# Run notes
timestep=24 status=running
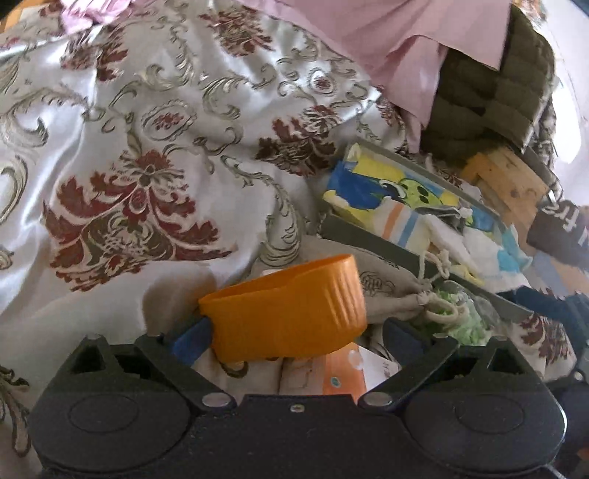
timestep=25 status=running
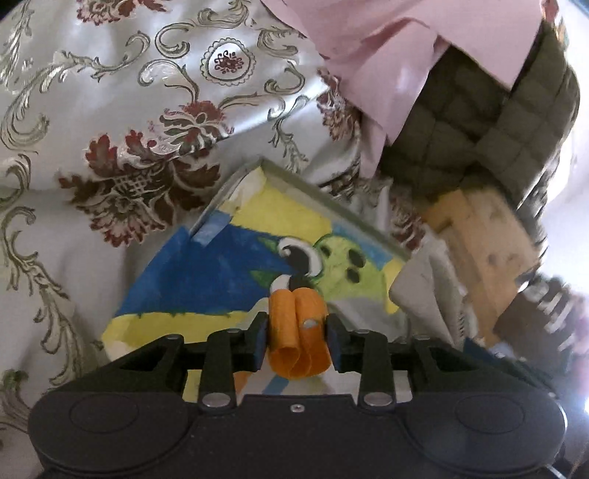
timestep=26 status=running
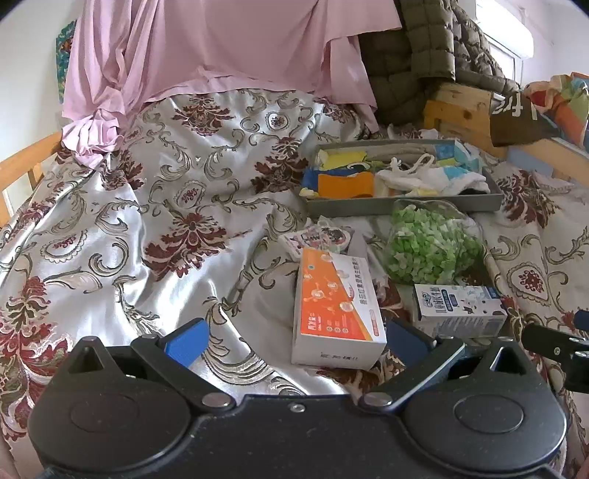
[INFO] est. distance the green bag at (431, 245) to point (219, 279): 257 mm.
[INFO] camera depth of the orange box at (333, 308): 242 mm.
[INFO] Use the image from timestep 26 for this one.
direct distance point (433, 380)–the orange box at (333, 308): 175 mm.
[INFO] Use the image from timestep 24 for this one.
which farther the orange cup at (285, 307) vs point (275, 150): Point (275, 150).
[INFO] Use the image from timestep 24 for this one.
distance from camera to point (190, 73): 302 mm.
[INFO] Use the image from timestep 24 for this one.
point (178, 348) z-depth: 102 mm.
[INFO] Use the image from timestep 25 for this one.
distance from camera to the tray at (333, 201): 310 mm.
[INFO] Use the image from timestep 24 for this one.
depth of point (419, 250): 322 mm.
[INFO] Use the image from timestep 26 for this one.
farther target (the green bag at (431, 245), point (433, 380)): The green bag at (431, 245).
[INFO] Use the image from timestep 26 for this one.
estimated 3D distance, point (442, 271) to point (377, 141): 411 mm.
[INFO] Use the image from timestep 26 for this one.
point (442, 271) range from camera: 296 mm.
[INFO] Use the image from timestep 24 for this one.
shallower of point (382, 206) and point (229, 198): Point (229, 198).
